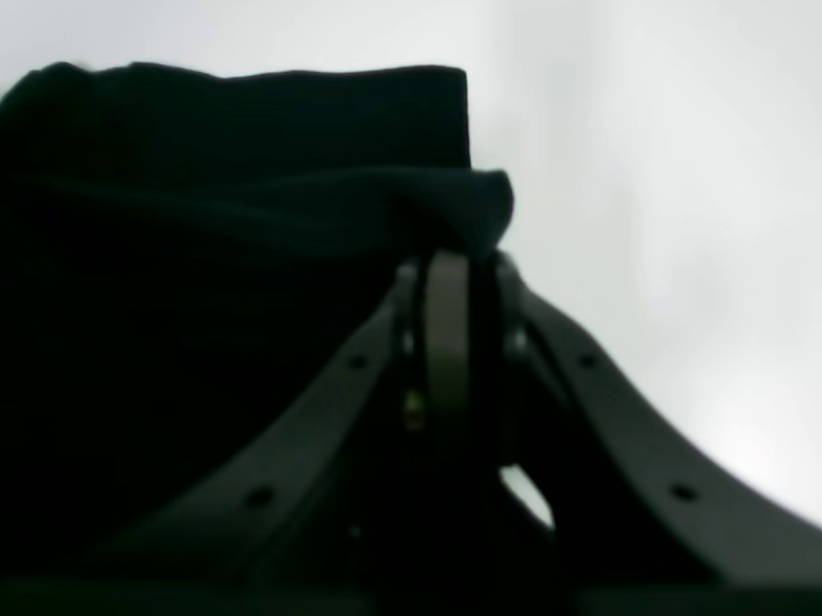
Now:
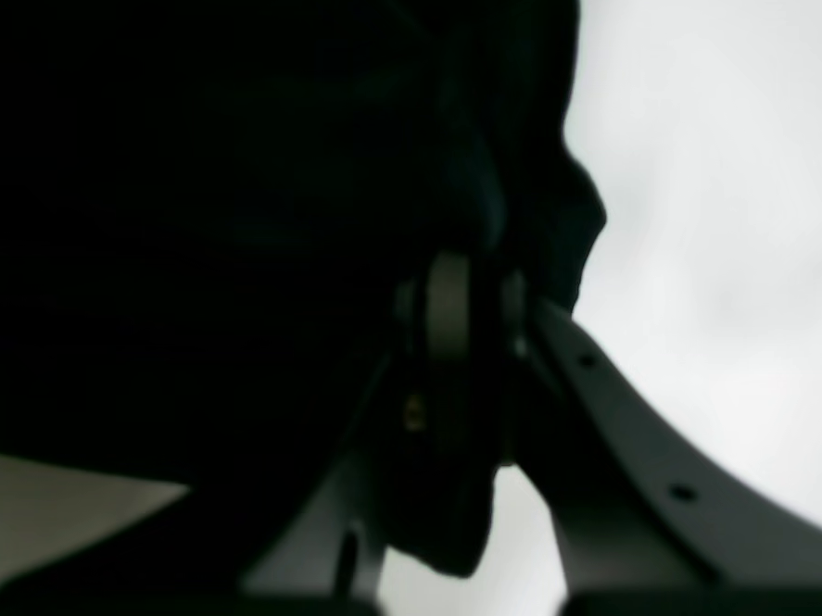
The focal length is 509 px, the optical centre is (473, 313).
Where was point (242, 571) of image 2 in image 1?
on the gripper
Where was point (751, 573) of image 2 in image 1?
on the gripper
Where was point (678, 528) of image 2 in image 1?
on the gripper
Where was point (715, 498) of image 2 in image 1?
on the gripper
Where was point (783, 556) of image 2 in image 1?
on the gripper
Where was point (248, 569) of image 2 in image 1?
on the gripper
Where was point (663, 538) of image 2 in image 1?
on the gripper
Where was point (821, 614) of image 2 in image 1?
on the gripper
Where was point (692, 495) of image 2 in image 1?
on the gripper
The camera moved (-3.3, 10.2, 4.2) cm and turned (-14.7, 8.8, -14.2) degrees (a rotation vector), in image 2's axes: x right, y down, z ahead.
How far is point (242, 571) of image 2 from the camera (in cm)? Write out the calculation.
Same point in image 1: it moves with the camera, so can't triangulate
Depth by eye ≈ 4.7 cm
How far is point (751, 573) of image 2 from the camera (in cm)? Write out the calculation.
Same point in image 1: it moves with the camera, so can't triangulate
Depth by eye ≈ 4.6 cm
